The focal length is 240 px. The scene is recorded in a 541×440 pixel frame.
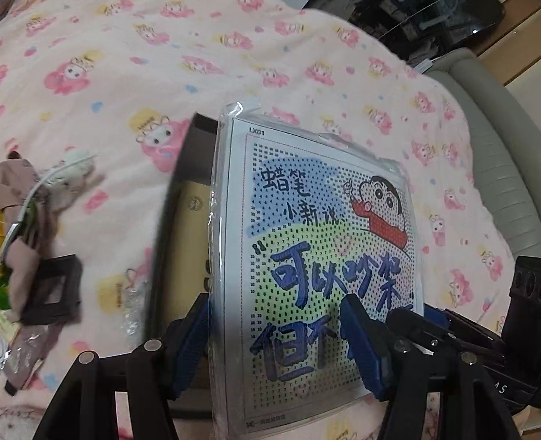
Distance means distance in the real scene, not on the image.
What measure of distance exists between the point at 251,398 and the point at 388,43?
2.139 metres

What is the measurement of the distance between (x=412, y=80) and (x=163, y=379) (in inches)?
36.77

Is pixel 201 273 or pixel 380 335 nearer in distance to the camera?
pixel 380 335

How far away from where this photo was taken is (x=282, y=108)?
0.438 m

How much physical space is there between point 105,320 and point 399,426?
0.236m

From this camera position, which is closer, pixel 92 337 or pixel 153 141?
pixel 92 337

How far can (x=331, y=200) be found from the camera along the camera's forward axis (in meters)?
0.134

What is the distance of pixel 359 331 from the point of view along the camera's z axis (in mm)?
82

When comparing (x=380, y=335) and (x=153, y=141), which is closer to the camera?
(x=380, y=335)

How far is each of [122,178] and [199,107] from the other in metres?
0.150

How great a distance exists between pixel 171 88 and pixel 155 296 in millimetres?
287

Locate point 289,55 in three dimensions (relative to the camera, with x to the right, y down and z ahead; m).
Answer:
(0.046, -0.427, 0.524)

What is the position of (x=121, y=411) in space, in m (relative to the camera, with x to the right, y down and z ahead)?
(-0.143, 0.176, 0.143)

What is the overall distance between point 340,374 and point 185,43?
23.44 inches

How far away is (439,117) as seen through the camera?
616 mm

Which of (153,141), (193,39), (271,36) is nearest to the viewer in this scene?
(153,141)

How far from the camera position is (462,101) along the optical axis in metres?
0.757

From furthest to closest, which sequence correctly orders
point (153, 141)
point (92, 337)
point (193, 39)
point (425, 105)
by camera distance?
point (425, 105)
point (193, 39)
point (153, 141)
point (92, 337)

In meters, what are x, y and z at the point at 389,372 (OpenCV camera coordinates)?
(0.038, 0.048, 0.060)

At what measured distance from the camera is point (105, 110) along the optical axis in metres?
0.247

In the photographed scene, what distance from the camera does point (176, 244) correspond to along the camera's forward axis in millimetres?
222

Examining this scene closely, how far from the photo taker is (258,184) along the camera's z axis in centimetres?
11.4

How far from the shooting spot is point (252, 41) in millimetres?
492
